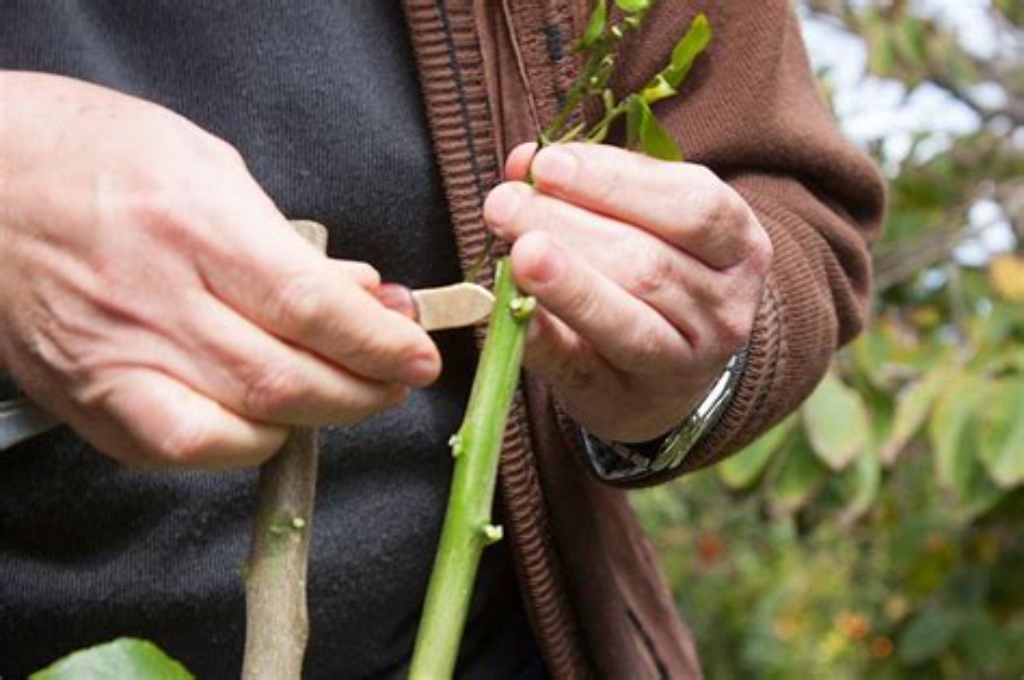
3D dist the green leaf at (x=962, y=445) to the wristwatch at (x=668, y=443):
0.83 m
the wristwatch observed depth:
0.96 m
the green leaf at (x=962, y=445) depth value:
1.76 m
